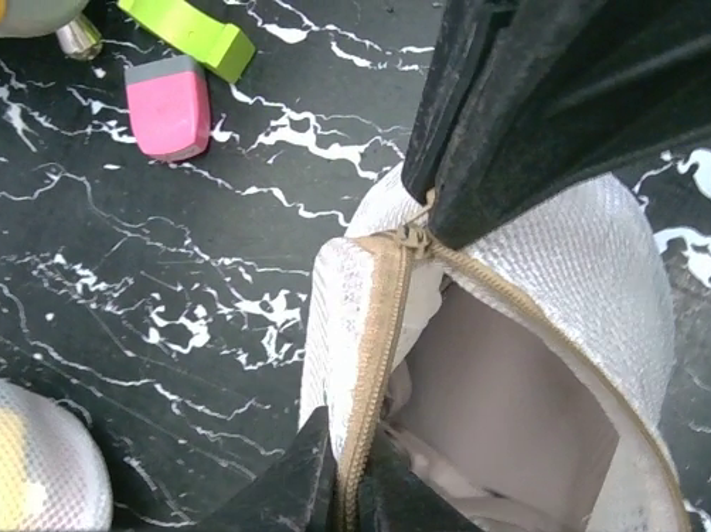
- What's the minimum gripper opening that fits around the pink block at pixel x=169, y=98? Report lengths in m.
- 0.046 m
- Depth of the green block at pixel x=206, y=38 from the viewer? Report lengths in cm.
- 34.6 cm
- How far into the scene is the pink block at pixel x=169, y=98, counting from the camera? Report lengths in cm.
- 34.3 cm
